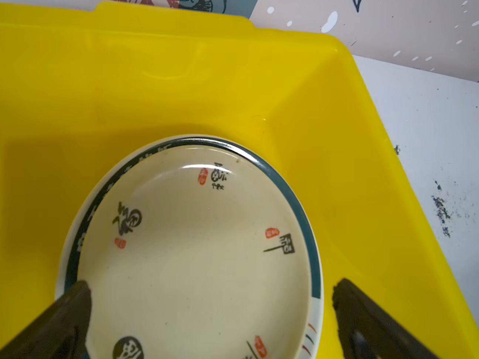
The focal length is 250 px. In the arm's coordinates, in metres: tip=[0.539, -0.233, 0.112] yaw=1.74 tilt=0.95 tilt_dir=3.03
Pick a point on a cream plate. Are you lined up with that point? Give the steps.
Cream plate: at (189, 248)
Where the gripper would land if lowered vertically: (166, 286)
Offset right in the picture ≈ 0.014 m
Offset up in the picture ≈ 0.022 m
Picture right, in the arm's axes = (cos(yaw), sin(yaw)) = (cos(1.74), sin(1.74)) = (-0.168, 0.986)
Picture up, in the arm's axes = (-sin(yaw), cos(yaw)) = (-0.986, -0.168)
Move = offset right × picture right + offset up × picture up = 0.014 × (-0.168, 0.986) + 0.022 × (-0.986, -0.168) = (-0.024, 0.010) m
Goal = tip + move = (0.539, -0.233) + (-0.024, 0.010) = (0.515, -0.223) m
Length of the move = √((-0.024)² + 0.010²) = 0.026 m
Lined up (within 0.02 m)? 0.026 ≥ 0.02, so no
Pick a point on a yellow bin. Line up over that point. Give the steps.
Yellow bin: at (10, 99)
Where the gripper would land if lowered vertically: (166, 286)
Offset right in the picture ≈ -0.098 m
Offset up in the picture ≈ 0.088 m
Picture right, in the arm's axes = (cos(yaw), sin(yaw)) = (cos(1.74), sin(1.74)) = (-0.168, 0.986)
Picture up, in the arm's axes = (-sin(yaw), cos(yaw)) = (-0.986, -0.168)
Move = offset right × picture right + offset up × picture up = -0.098 × (-0.168, 0.986) + 0.088 × (-0.986, -0.168) = (-0.070, -0.111) m
Goal = tip + move = (0.539, -0.233) + (-0.070, -0.111) = (0.469, -0.344) m
Length of the move = √((-0.070)² + (-0.111)²) = 0.131 m
Lined up before moving (within 0.02 m)? 0.131 ≥ 0.02, so no
